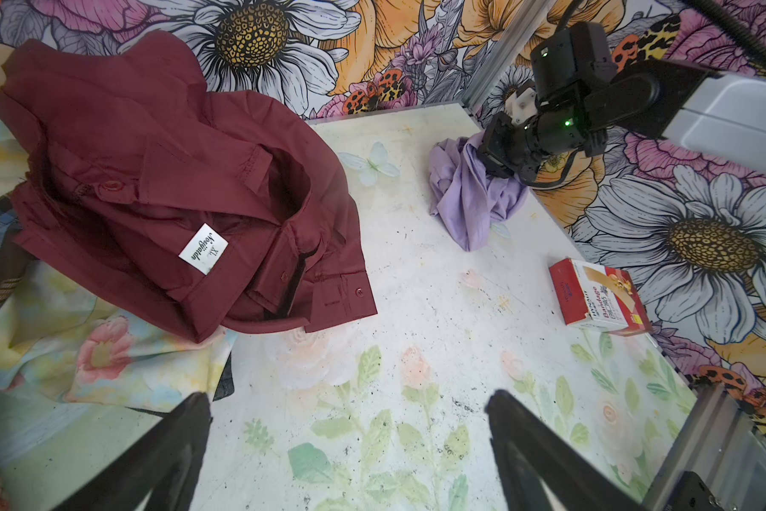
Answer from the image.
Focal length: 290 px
How far must I push the gripper forward so the fingertips line up with the pale floral cloth at x=63, y=345? In m, please. Reply in plain English.
The remaining forward travel before the fingers are even with the pale floral cloth at x=63, y=345 is 0.098 m.

Do we move right or left to line up with the maroon shirt at x=151, y=177? Reply in plain English.
To line up with the maroon shirt at x=151, y=177, the gripper must shift left.

Determine the axial distance between the fingertips and the maroon shirt at x=151, y=177. In m, please. Reply in plain English.
Measured along the approach axis, the fingertips are short of the maroon shirt at x=151, y=177 by 0.151 m.

Determine whether the pale floral cloth at x=63, y=345 is positioned to the right of the gripper in the frame. Return a boolean.
false

What vertical correction in the tool frame aligns the tool tip with the maroon shirt at x=151, y=177? In m, please. Reply in plain English.
Relative to where the jaws point in the wrist view, the maroon shirt at x=151, y=177 is 0.035 m up.

